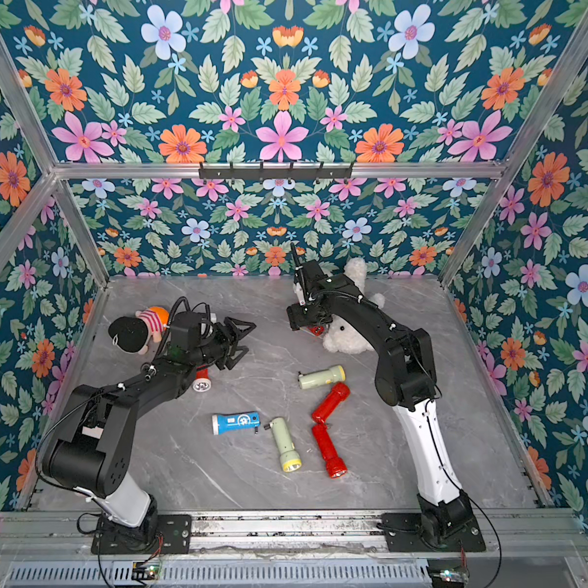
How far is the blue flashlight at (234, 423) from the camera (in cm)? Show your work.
Edges: (210, 423), (259, 423)
True size ~ 11.9 cm
Size in the image = 259 - 210 = 49 px
Focal length ~ 360 px
Depth = focal length * true size / size in the image = 360 * 11.9 / 49 = 87.4 cm
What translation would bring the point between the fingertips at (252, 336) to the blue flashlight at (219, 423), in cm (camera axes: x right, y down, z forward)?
-7.9, 20.8, -2.3
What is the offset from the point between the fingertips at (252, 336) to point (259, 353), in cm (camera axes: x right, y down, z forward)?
2.0, 6.0, 15.2
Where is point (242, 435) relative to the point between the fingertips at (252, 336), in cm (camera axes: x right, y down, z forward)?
-2.5, 24.5, -0.1
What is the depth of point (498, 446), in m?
0.873
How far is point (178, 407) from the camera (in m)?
0.938
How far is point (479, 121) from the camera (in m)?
0.870
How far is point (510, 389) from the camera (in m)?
0.974
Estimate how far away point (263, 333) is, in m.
1.082
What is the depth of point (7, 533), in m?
0.767
